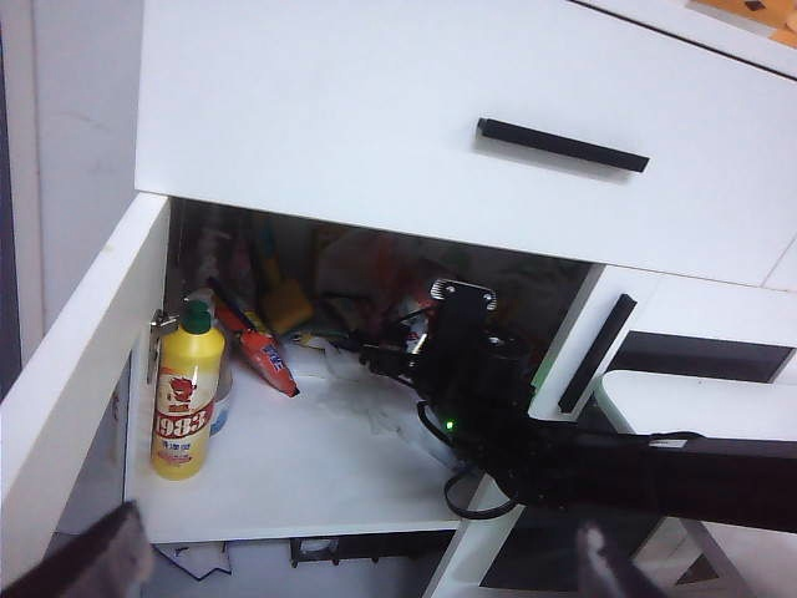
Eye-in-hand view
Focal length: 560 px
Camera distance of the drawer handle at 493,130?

Along the camera's viewing axis, the drawer handle at 493,130 is 16.0 inches out.

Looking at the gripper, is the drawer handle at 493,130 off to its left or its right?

Relative to the end effector, the drawer handle at 493,130 falls on the right.

